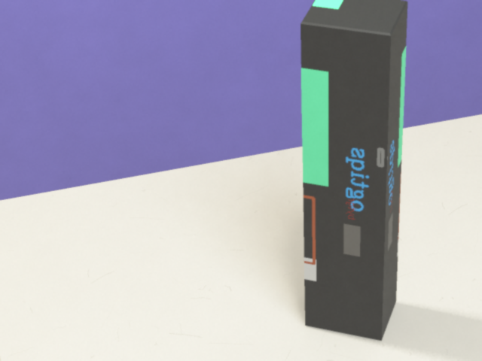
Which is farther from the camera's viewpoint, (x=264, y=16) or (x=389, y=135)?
(x=264, y=16)

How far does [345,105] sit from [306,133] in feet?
0.09

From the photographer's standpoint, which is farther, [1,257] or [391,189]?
[1,257]

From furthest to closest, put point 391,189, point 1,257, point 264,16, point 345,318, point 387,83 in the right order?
point 264,16 → point 1,257 → point 345,318 → point 391,189 → point 387,83

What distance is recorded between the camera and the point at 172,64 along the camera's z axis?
1.15 meters

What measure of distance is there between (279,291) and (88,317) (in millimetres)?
109

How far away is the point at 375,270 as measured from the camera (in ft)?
2.25

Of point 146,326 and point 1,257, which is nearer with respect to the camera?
point 146,326

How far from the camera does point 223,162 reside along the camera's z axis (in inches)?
33.69

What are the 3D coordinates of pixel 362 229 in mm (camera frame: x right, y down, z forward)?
(62, 25, 674)

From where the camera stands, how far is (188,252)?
2.569 feet

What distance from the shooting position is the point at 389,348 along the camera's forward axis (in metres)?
0.71

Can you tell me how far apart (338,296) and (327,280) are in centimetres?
1.1

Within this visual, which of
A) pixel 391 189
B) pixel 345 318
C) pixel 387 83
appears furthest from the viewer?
pixel 345 318

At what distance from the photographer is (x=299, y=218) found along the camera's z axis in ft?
2.64

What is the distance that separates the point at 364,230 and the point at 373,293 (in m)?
0.04

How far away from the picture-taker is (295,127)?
1.22 metres

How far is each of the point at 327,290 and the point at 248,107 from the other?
504 millimetres

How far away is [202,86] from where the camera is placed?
1.17 m

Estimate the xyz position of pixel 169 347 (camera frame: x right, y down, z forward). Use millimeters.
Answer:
(-39, 91, 717)

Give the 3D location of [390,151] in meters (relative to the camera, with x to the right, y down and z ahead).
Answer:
(0.073, -0.014, 0.648)

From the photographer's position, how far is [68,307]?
29.44 inches

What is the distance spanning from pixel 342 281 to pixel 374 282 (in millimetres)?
18
